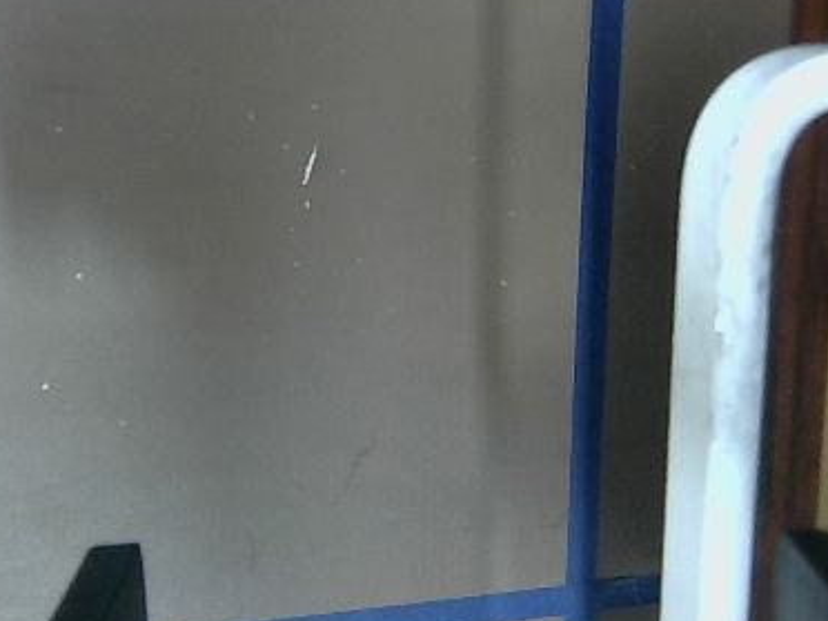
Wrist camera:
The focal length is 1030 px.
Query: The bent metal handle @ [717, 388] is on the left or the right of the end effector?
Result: right
